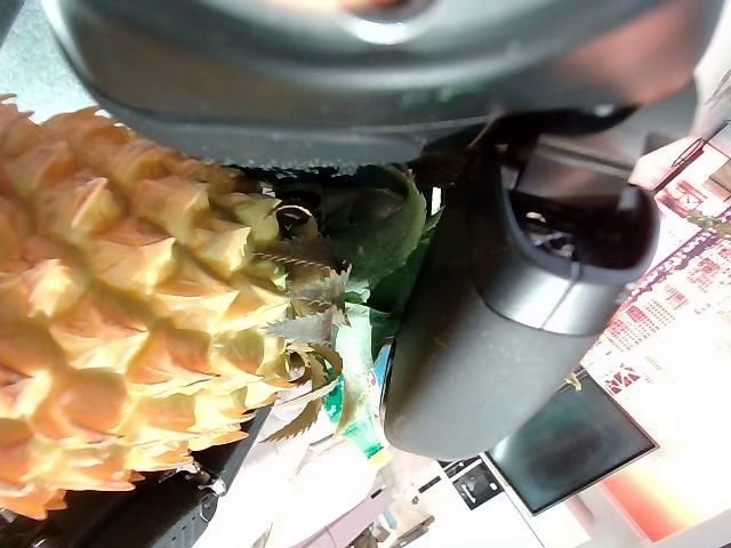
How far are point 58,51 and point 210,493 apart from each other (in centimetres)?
22.4

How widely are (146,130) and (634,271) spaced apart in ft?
0.248

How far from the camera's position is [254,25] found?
0.038m

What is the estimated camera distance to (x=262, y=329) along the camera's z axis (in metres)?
0.088

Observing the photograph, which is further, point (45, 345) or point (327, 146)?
point (45, 345)

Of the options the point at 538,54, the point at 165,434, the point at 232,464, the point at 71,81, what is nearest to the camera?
the point at 538,54

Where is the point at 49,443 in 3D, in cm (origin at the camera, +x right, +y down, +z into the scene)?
(-8.1, 3.7, 8.4)

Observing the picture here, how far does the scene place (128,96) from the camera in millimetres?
47

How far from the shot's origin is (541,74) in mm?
43

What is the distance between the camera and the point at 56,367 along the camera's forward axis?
8.2 centimetres

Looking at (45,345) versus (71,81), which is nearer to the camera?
(45,345)

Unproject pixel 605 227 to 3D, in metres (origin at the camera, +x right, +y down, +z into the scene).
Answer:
(0.036, -0.010, 0.055)

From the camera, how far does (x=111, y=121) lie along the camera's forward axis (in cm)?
8.7

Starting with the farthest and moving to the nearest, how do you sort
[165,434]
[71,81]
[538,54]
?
[71,81], [165,434], [538,54]

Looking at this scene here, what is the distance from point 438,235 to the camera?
0.225 ft

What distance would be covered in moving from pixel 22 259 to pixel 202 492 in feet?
0.309

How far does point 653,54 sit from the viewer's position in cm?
4.2

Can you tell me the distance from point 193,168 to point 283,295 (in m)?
0.037

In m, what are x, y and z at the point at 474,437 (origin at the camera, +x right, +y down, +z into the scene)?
(0.023, 0.036, 0.085)

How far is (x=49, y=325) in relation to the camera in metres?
0.080

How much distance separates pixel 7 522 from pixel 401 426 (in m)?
0.134

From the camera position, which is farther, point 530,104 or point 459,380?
point 459,380

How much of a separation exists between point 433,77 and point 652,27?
0.026 metres
